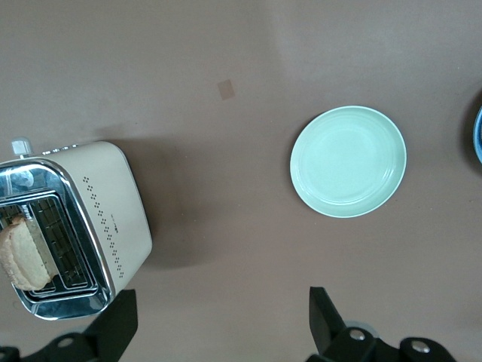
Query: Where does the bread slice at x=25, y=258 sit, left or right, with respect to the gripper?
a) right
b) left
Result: b
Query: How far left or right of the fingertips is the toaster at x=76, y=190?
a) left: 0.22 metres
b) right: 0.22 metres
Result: a
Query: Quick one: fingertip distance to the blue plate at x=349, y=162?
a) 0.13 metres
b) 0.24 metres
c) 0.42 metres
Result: c
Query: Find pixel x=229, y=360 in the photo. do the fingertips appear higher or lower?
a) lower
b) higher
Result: b
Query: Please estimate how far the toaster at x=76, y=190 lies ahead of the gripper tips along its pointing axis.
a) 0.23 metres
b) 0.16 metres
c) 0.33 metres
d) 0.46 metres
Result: a
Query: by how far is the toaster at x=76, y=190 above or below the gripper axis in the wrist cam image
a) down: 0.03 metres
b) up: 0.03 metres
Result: b
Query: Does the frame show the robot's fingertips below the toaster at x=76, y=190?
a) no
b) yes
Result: b
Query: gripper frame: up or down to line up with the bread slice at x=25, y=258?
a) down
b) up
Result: a
